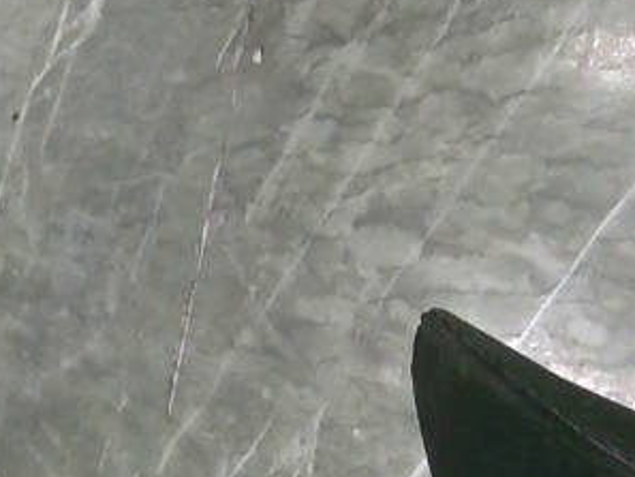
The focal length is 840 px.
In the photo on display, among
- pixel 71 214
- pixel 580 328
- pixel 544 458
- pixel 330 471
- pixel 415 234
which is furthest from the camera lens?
pixel 71 214

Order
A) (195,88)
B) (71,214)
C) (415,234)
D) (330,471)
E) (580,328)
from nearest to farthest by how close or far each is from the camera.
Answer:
(580,328), (415,234), (330,471), (195,88), (71,214)

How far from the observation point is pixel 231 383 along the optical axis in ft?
1.029

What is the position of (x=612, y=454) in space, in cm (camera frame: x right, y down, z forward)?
(2.8, 2.1, 8.7)

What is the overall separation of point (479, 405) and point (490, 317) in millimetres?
125

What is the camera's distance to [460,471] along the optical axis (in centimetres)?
12.6

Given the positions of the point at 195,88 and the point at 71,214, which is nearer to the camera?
the point at 195,88

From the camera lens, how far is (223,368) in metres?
0.318

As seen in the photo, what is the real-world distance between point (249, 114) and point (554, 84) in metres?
0.118

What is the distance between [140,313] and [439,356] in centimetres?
23.8

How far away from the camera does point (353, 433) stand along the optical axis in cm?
27.3

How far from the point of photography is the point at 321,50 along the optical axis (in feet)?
0.936

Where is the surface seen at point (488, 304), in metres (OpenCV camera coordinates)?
(0.046, 0.018, 0.241)

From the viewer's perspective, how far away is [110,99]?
0.375 metres

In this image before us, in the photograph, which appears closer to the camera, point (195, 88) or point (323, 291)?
point (323, 291)

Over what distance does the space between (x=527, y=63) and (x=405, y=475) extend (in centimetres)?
12.4

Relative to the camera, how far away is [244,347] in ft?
1.014

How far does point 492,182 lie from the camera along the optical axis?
240mm

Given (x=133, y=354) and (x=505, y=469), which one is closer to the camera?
(x=505, y=469)

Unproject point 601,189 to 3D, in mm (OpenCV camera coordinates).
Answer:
(69, -12, 219)

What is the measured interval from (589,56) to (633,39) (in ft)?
0.037

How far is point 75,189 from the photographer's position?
395mm

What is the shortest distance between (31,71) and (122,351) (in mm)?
166
